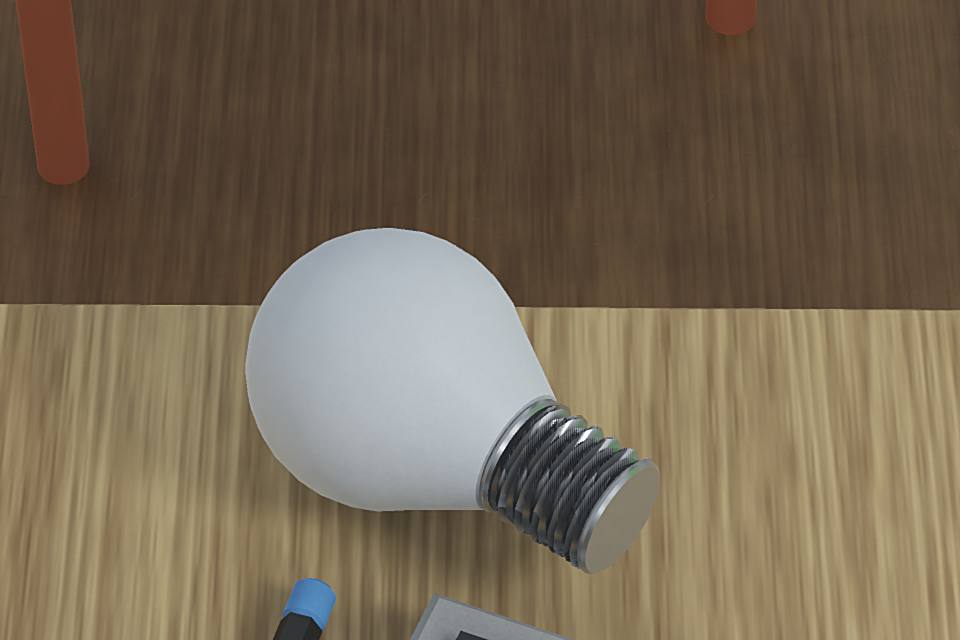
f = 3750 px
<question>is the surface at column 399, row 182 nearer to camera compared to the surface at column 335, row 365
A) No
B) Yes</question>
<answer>A</answer>
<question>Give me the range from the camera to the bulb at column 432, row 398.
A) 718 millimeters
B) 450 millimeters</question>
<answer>A</answer>
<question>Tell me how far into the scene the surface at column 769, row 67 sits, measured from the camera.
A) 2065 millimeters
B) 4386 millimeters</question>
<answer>A</answer>
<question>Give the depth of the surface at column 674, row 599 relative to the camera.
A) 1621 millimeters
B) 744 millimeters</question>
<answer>B</answer>
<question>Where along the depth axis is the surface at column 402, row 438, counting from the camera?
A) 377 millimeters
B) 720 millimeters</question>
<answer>B</answer>
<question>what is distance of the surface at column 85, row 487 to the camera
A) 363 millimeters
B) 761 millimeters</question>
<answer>B</answer>
